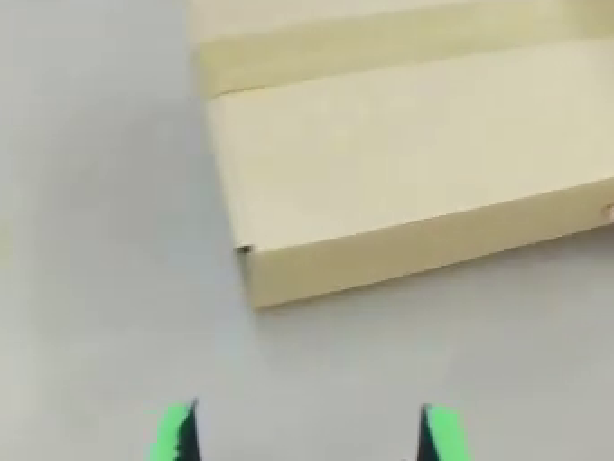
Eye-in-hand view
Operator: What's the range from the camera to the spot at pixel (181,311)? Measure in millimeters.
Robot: Close to 480 mm.
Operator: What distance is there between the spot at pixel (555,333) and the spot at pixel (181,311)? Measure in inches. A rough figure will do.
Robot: It comes to 11 in.
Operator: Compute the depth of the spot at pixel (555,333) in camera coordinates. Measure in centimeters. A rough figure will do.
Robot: 48 cm, roughly.
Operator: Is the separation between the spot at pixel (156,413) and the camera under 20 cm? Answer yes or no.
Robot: no
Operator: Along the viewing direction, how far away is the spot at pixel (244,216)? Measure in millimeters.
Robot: Looks like 357 mm.
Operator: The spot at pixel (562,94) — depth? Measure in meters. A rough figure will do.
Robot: About 0.40 m.
